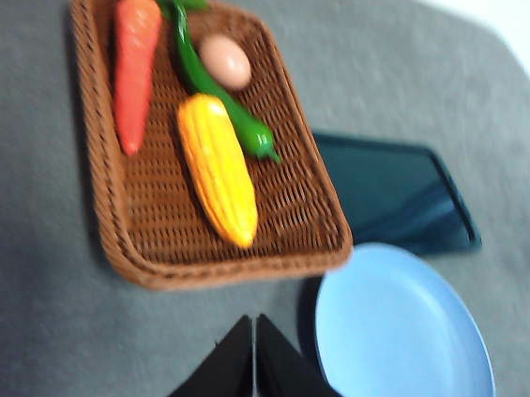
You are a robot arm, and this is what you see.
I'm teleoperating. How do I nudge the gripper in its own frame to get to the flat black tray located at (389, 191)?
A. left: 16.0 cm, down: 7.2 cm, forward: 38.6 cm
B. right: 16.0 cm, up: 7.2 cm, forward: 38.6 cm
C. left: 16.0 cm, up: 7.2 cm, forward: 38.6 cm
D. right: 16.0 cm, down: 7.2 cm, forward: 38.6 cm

D

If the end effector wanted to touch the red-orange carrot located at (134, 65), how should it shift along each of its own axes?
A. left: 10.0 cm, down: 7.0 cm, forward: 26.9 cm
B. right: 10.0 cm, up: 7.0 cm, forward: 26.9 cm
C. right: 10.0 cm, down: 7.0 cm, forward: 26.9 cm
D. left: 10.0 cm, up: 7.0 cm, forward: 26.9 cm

D

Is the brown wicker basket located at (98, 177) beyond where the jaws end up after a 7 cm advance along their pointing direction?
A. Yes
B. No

A

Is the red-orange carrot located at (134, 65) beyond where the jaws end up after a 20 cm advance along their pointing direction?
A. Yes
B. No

A

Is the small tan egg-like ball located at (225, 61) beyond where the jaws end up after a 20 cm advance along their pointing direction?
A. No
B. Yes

B

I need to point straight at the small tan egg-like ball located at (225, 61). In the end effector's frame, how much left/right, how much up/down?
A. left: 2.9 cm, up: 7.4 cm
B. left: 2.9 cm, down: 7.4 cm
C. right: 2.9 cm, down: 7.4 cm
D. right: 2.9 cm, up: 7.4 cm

A

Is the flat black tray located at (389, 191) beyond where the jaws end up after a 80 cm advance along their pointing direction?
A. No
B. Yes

A

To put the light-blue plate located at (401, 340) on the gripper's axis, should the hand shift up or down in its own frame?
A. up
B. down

B

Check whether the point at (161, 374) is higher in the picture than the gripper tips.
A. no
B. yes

A

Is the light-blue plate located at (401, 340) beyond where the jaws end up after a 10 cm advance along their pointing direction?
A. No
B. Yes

B

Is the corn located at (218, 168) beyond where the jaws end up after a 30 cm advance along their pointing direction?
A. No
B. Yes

A

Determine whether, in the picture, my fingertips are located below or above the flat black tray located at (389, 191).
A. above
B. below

B

